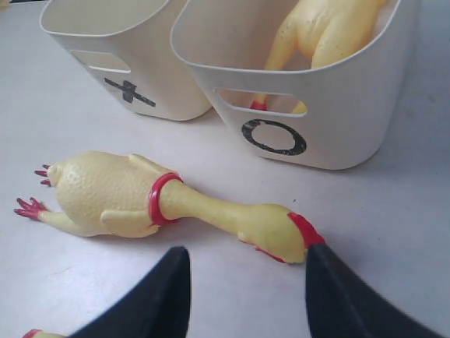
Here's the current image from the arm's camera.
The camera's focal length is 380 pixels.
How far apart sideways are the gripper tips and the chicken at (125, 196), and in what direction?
left: 11.1cm
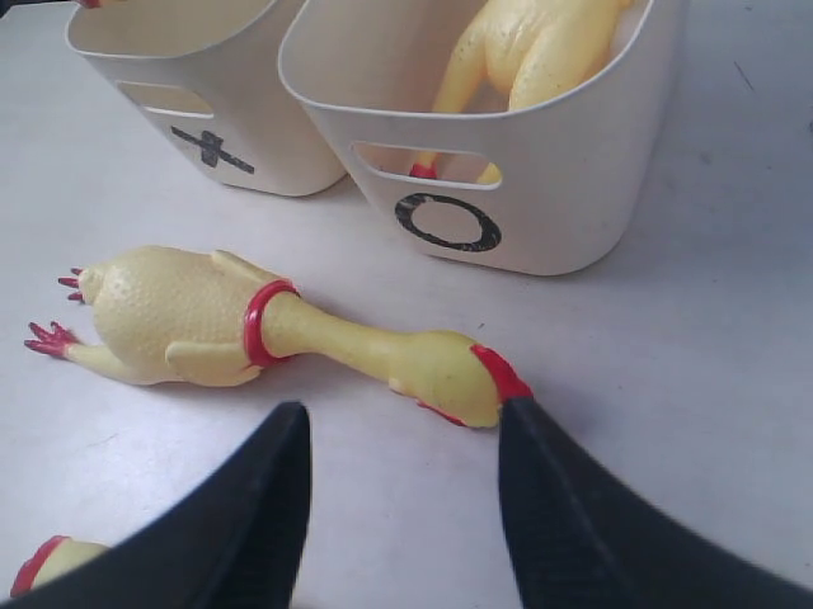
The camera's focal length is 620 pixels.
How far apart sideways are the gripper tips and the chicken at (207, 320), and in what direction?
left: 10.9cm
